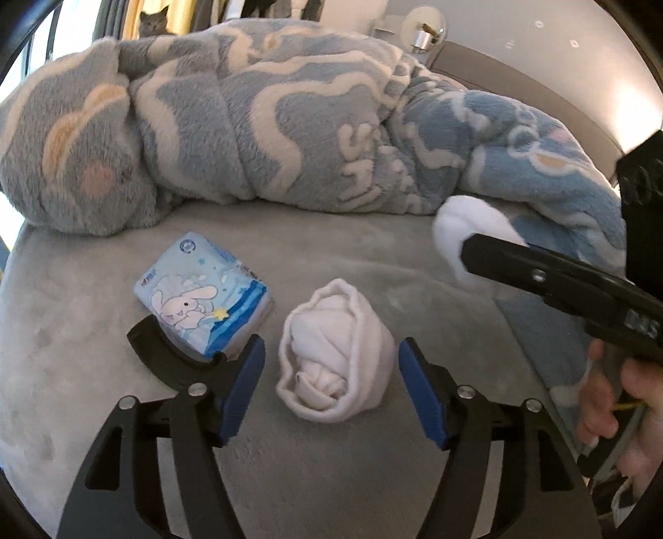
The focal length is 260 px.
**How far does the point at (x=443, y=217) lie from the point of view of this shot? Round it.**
12 centimetres

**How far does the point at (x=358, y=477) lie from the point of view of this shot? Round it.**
9 centimetres

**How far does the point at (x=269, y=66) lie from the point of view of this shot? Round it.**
16 centimetres

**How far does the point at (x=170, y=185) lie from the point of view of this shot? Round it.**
15 centimetres

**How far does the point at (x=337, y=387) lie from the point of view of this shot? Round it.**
10 centimetres

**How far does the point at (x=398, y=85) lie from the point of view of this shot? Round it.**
26 centimetres

